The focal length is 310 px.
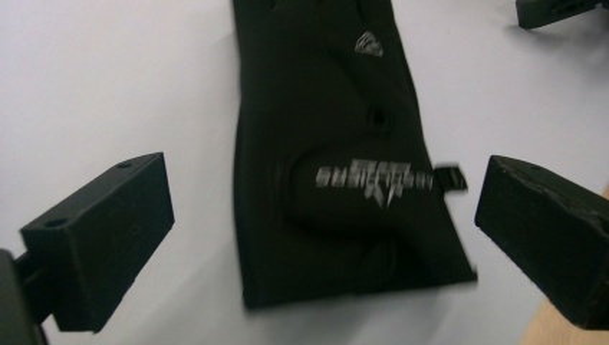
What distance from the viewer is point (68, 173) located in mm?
146

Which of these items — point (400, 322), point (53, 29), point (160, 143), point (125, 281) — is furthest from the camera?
point (53, 29)

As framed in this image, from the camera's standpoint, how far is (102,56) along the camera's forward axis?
0.177m

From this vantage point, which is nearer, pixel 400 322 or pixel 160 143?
pixel 400 322

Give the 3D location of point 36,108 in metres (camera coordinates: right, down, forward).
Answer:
(-0.137, -0.033, 0.159)

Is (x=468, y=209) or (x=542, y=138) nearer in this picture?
(x=468, y=209)

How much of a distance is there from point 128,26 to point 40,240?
0.594 feet

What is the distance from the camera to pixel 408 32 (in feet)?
0.690

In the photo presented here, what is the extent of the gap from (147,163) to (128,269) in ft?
0.079

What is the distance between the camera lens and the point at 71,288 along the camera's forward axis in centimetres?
5.5

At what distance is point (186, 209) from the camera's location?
14.5cm

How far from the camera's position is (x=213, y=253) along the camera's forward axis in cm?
13.8

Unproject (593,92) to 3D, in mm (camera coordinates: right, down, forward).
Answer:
(194, -53, 206)

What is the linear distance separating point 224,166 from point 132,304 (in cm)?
7.1

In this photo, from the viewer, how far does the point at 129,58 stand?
17.9 cm

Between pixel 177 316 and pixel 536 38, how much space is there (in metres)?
0.287

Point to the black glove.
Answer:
(338, 166)

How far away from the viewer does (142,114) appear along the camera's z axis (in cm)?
16.4
